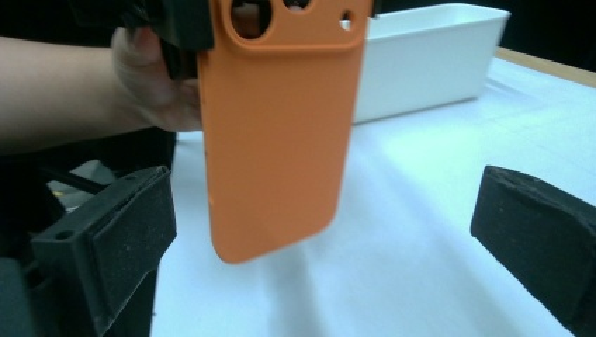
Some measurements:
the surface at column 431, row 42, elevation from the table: 7.9 centimetres
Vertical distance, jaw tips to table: 10.0 centimetres
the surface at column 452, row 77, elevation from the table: 3.6 centimetres
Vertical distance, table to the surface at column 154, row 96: 10.6 centimetres
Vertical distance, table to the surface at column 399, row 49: 7.8 centimetres
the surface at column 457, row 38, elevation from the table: 7.9 centimetres
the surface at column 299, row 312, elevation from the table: 0.0 centimetres
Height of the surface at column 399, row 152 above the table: 0.0 centimetres
